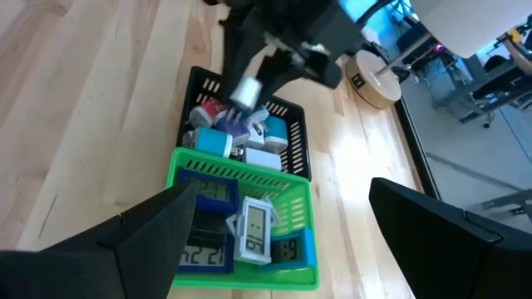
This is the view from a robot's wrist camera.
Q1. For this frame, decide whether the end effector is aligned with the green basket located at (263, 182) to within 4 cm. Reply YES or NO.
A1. NO

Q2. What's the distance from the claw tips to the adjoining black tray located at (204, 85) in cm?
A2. 24.7 cm

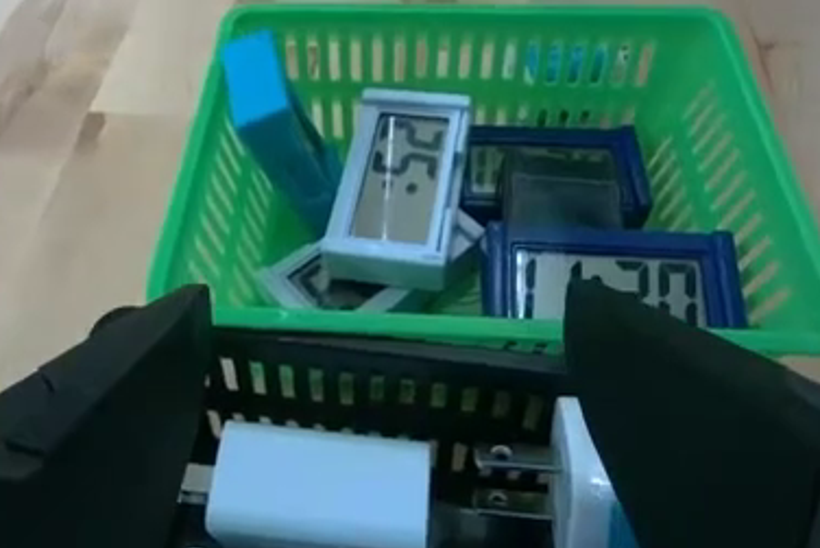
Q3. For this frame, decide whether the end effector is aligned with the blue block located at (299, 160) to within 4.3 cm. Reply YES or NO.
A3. YES

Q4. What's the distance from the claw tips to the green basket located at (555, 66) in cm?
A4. 14.4 cm

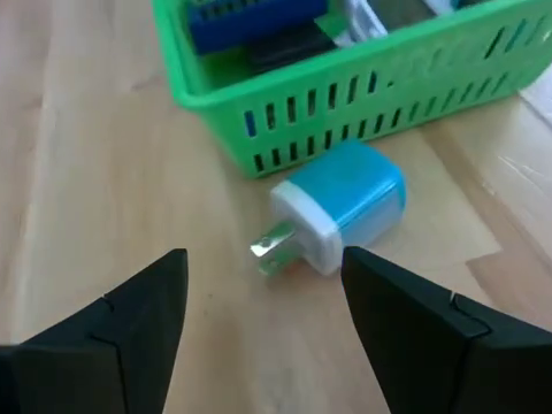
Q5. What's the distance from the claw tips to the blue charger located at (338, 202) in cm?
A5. 2.7 cm

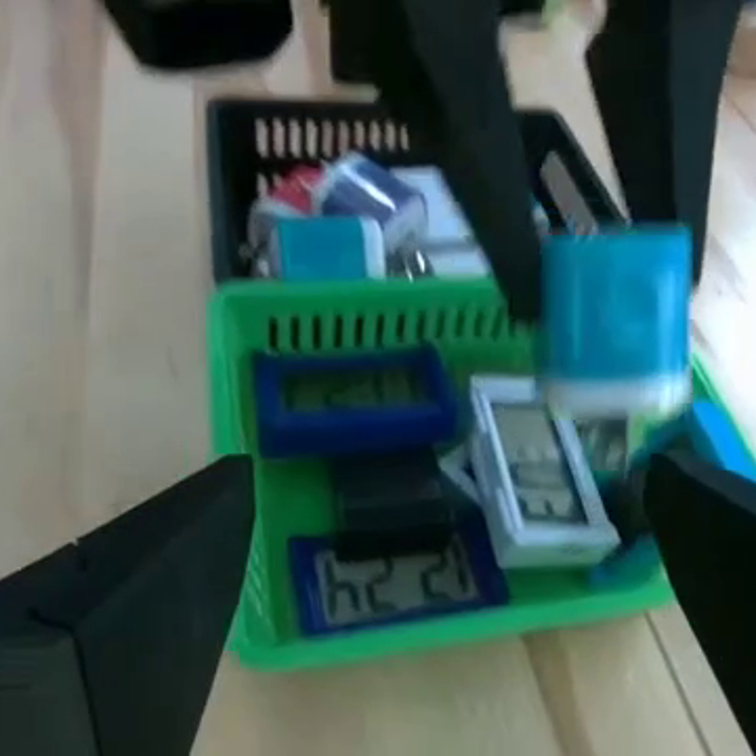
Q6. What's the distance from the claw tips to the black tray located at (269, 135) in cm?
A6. 21.8 cm

